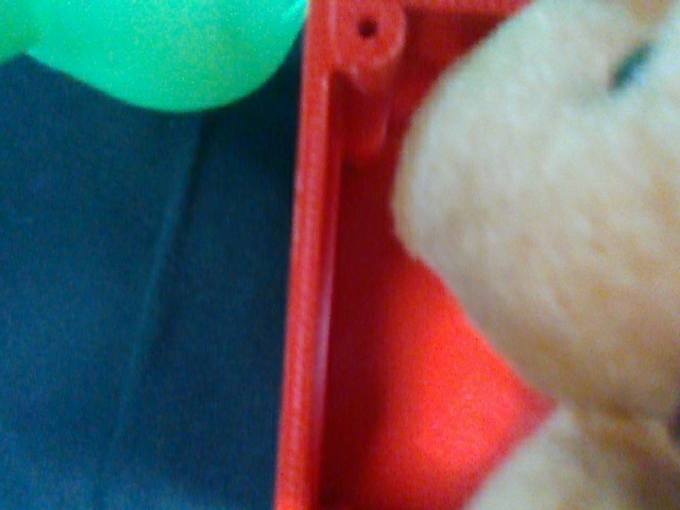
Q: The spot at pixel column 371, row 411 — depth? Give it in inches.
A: 6.1 in.
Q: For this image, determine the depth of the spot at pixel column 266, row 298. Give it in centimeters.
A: 15.8 cm.
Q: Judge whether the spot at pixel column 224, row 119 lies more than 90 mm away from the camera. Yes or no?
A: Yes.
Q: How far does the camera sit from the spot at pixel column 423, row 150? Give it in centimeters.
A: 6.4 cm.
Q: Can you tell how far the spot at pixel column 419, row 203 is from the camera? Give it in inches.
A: 2.5 in.
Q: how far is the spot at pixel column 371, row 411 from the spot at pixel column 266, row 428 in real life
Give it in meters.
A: 0.026 m.
